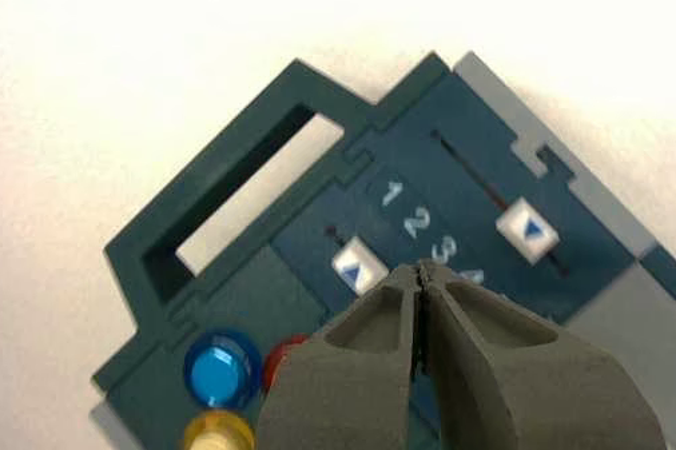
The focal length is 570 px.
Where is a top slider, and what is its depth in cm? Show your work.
Location: (527, 230)
Edge pixels: (507, 211), (548, 252)
Span in the image = √((548 − 507)² + (252 − 211)²) = 58 px
Real span ≈ 2.1 cm
Depth = focal length × real span / span in the image = 570 × 2.1 / 58 = 20.6 cm
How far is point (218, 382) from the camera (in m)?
0.226
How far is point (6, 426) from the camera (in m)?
0.346
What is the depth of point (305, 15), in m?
0.327
